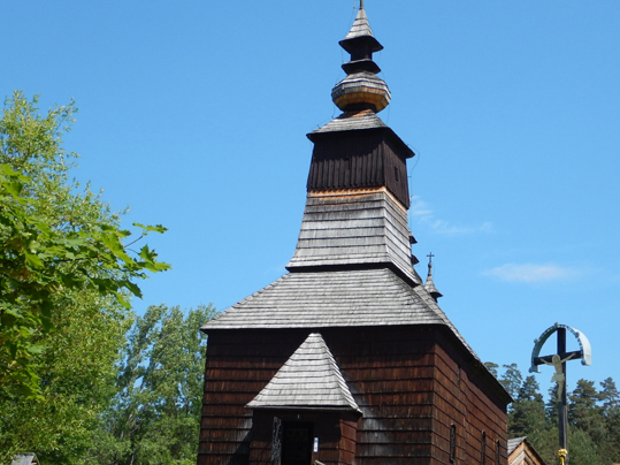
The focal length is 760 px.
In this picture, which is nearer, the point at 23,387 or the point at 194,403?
the point at 23,387

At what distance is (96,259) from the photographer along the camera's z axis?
5.52 m

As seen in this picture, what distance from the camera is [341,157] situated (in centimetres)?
2792

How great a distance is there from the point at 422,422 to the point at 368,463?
195 centimetres

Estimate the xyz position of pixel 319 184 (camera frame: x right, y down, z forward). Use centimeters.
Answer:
(34, -175, 2785)

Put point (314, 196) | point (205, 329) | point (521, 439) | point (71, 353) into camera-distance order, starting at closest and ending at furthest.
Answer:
point (71, 353)
point (205, 329)
point (314, 196)
point (521, 439)

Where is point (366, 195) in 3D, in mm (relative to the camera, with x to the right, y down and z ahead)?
(2030, -1341, 27152)

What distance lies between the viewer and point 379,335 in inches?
888

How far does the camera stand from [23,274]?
5.62 meters

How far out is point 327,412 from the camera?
21047 millimetres

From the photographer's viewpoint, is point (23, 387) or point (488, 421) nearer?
point (23, 387)

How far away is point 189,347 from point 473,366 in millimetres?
33325

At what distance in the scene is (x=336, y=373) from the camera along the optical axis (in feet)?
72.2

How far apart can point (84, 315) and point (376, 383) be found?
335 inches

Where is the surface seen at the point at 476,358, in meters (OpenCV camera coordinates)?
(5.78, 4.36, 25.95)

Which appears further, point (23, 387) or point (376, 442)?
point (376, 442)

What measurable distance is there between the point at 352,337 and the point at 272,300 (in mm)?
3390

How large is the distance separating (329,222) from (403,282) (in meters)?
3.70

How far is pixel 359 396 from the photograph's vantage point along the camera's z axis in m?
22.3

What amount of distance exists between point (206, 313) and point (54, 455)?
24.2m

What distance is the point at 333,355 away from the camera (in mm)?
22894

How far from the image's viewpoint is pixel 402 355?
22070mm

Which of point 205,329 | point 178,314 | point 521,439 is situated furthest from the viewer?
point 178,314
